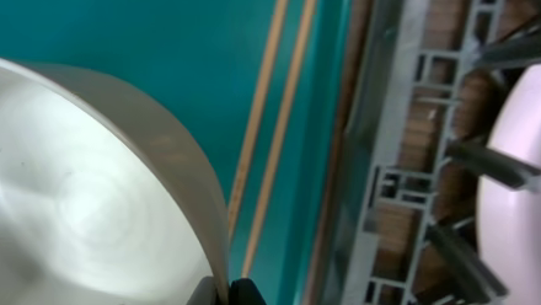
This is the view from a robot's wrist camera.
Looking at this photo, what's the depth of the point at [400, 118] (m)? 0.162
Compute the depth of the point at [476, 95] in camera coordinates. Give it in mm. 245
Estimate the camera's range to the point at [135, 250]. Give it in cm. 13.8
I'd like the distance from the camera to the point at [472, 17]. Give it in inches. 9.1
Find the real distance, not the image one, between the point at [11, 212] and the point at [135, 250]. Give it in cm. 4.7
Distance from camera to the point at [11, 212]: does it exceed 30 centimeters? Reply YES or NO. NO
